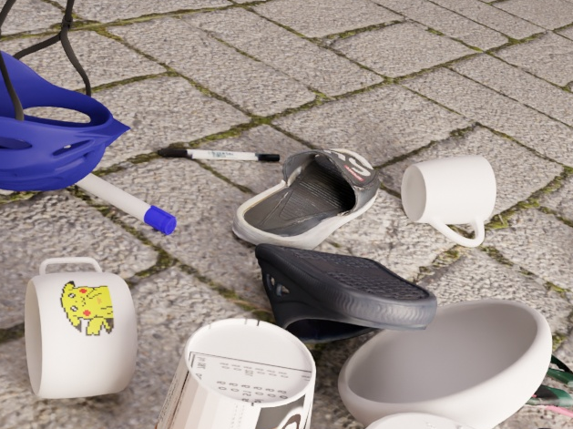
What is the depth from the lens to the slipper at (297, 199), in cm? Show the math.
Opposite edges: (246, 241), (364, 157)
Actual size across the line of sight ≈ 16.5 cm
Size in the image = √((364 - 246)² + (241 - 157)²) = 145 px
Focal length ≈ 840 px
Depth = focal length × actual size / size in the image = 840 × 16.5 / 145 = 95.6 cm
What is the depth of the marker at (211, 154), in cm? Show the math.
Opposite edges: (157, 152), (280, 159)
Actual size across the line of sight ≈ 14.8 cm
Size in the image = √((280 - 157)² + (159 - 152)²) = 123 px
Depth = focal length × actual size / size in the image = 840 × 14.8 / 123 = 101.1 cm
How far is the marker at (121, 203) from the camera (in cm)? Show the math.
Opposite edges: (83, 178), (175, 228)
Actual size across the line of sight ≈ 10.9 cm
Size in the image = √((175 - 83)² + (228 - 178)²) = 105 px
Depth = focal length × actual size / size in the image = 840 × 10.9 / 105 = 87.2 cm
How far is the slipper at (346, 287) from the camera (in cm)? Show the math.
Opposite edges: (263, 286), (436, 310)
Actual size across the line of sight ≈ 15.6 cm
Size in the image = √((436 - 263)² + (310 - 286)²) = 175 px
Depth = focal length × actual size / size in the image = 840 × 15.6 / 175 = 74.9 cm
